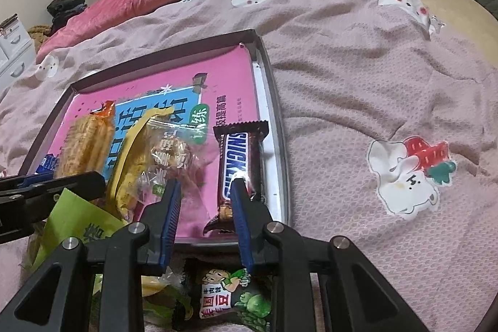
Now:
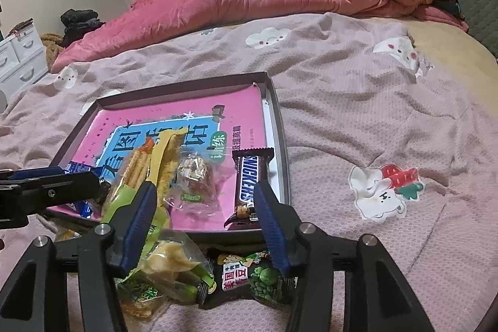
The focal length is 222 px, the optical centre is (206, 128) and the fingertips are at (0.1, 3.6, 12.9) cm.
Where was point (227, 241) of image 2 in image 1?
[207, 252]
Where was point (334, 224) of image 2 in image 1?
[352, 223]
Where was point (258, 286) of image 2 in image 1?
[247, 316]
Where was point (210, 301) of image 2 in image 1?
[189, 326]
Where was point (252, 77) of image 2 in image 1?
[238, 37]
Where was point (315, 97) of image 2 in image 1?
[317, 54]
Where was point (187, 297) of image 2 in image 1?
[160, 319]
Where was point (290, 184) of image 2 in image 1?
[289, 169]
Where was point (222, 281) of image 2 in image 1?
[200, 307]
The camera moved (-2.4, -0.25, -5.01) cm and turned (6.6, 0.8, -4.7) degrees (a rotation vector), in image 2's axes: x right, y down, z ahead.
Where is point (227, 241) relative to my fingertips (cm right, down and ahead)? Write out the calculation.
Same point in image 1: (207, 252)
Lens distortion: large, but it has little effect on this depth
Corrected for the turn = (207, 252) rotated by (-6.6, -0.8, 4.7) degrees = (192, 288)
Shift in y = 288 − 241 = 47 px
Pixels from centre = 288 − 128 = 160 px
Depth = (focal length × move down − pixels from centre × move ahead) / shift = (222 × (-0.25) − 160 × (-5.01)) / 47 = (-55.5 − (-801.6)) / 47 = 746.1 / 47 = 15.9 cm
Right of the camera ≈ 1.7 cm
Down from the camera ≈ 9.0 cm
Offset = (right, down, depth) − fingertips = (1.7, 9.0, 15.9) − (0.1, 3.6, 12.9) = (1.6, 5.4, 3.0) cm
Would the fingertips close on that exact spot? no
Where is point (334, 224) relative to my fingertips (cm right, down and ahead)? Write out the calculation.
Same point in image 1: (352, 223)
Lens distortion: large, but it has little effect on this depth
Corrected for the turn = (352, 223) rotated by (-6.6, -0.8, 4.7) degrees = (347, 266)
Shift in y = 266 − 224 = 42 px
Pixels from centre = 266 − 128 = 138 px
Depth = (focal length × move down − pixels from centre × move ahead) / shift = (222 × (-0.25) − 138 × (-5.01)) / 42 = (-55.5 − (-691.38)) / 42 = 635.88 / 42 = 15.1 cm
Right of the camera ≈ 10.7 cm
Down from the camera ≈ 8.1 cm
Offset = (right, down, depth) − fingertips = (10.7, 8.1, 15.1) − (0.1, 3.6, 12.9) = (10.6, 4.5, 2.2) cm
Would the fingertips close on that exact spot? no
